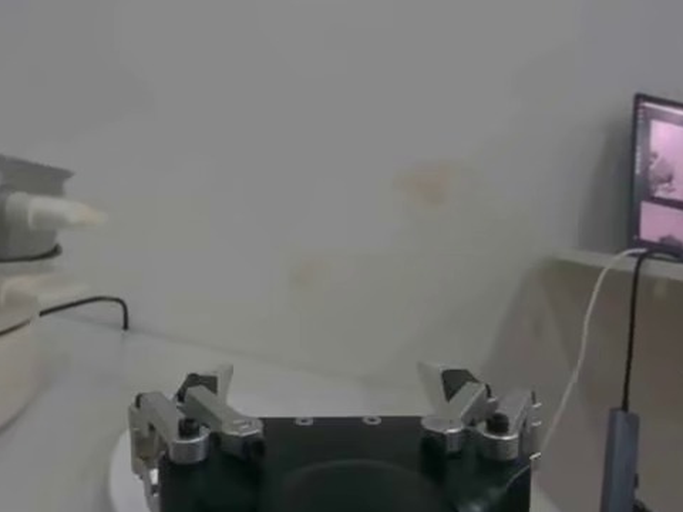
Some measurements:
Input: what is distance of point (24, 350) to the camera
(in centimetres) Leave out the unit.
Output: 36.4
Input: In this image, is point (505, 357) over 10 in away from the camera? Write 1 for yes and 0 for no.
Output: 1
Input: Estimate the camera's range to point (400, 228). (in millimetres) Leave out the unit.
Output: 737
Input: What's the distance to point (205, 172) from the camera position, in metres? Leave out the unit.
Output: 0.703
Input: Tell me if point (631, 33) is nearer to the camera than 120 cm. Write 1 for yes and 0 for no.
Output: 1
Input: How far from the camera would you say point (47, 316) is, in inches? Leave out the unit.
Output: 26.0
